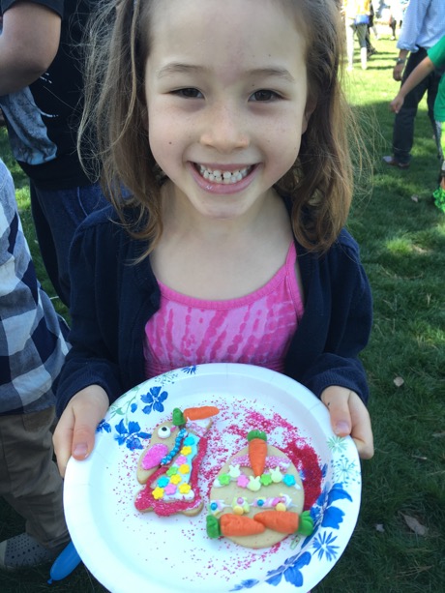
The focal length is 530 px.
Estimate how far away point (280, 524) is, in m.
0.367
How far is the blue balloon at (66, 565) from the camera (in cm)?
70.8
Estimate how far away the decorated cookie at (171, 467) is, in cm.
41.8
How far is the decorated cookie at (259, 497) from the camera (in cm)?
39.3
